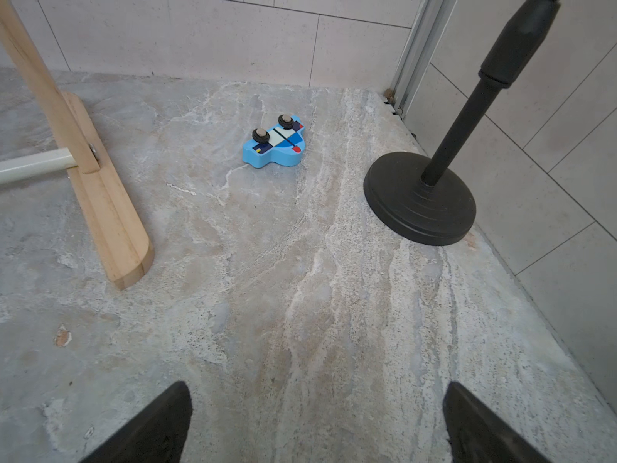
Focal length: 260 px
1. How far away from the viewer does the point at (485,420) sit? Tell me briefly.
The z-distance from the camera to the point at (485,420) is 6.8 cm.
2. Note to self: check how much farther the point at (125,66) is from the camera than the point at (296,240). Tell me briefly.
The point at (125,66) is farther from the camera than the point at (296,240) by 12.3 cm.
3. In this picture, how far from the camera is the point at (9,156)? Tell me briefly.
The point at (9,156) has a depth from the camera of 23.2 cm.
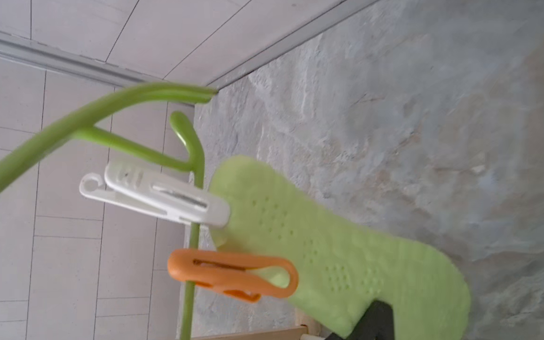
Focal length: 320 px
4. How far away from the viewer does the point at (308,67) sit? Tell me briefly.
The z-distance from the camera to the point at (308,67) is 45.7 cm.
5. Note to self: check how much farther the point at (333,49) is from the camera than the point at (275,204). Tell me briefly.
The point at (333,49) is farther from the camera than the point at (275,204) by 25.1 cm.
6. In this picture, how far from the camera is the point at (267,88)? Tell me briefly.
The point at (267,88) has a depth from the camera of 52.1 cm.
